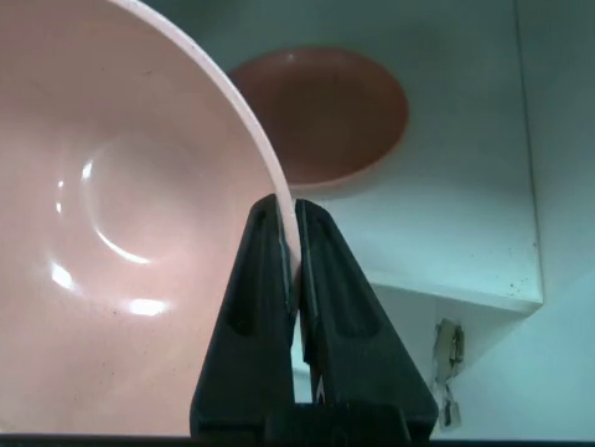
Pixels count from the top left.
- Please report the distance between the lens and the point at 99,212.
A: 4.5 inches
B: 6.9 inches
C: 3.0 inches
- B
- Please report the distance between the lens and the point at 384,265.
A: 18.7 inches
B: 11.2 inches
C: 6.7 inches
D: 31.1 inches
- B
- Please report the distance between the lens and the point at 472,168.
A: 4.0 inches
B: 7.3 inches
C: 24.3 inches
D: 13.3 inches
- D
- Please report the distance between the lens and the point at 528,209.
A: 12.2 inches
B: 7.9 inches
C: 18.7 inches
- A
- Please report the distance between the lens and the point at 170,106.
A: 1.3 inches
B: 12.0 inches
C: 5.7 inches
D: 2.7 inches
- C
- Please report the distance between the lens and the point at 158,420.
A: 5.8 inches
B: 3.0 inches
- A
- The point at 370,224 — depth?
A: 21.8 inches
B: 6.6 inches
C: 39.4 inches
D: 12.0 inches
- D
